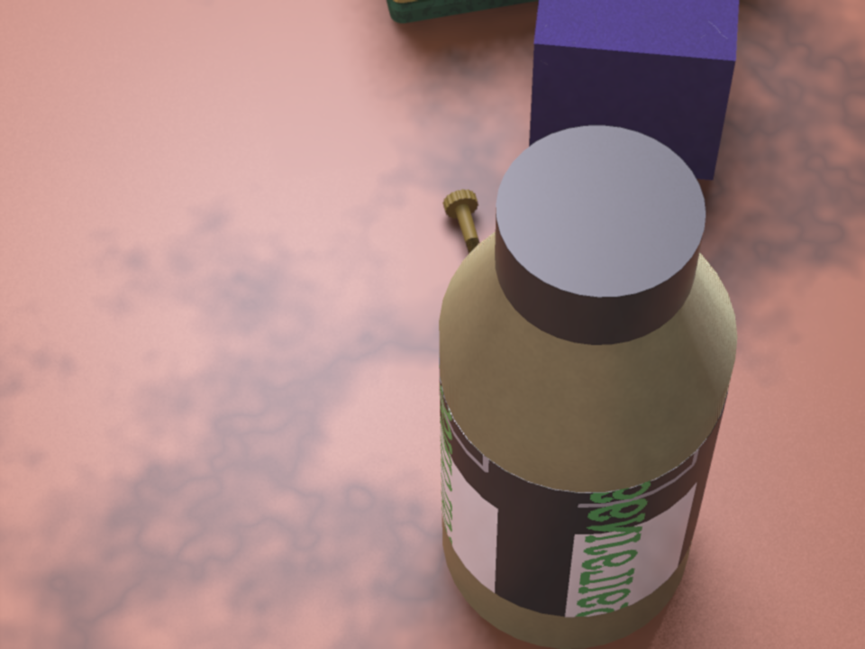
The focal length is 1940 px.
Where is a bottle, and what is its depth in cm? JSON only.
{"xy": [581, 390], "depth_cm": 28.7}
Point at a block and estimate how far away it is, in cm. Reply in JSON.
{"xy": [637, 71], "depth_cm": 38.4}
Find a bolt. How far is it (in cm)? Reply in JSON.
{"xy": [463, 211], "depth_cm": 40.2}
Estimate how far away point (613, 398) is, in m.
0.287
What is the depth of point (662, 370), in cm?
28.8
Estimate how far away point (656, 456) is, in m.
0.296
